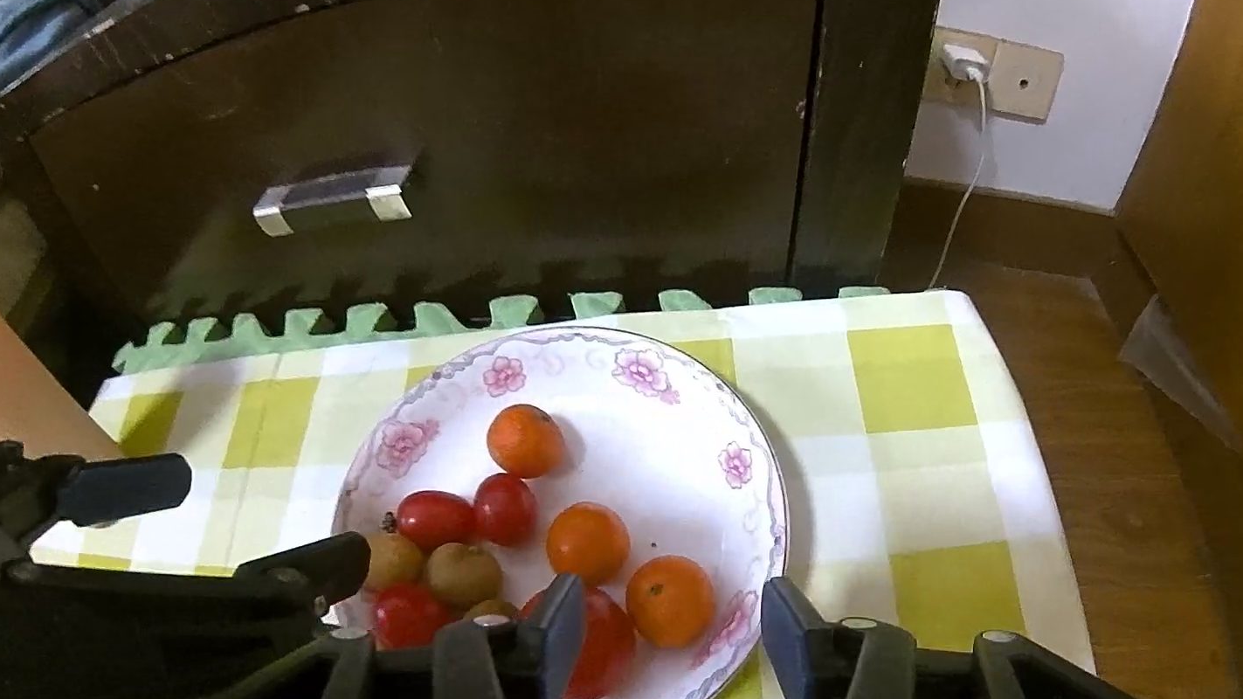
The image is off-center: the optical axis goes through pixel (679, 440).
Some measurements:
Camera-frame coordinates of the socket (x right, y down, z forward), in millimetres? (391, -402, 555)
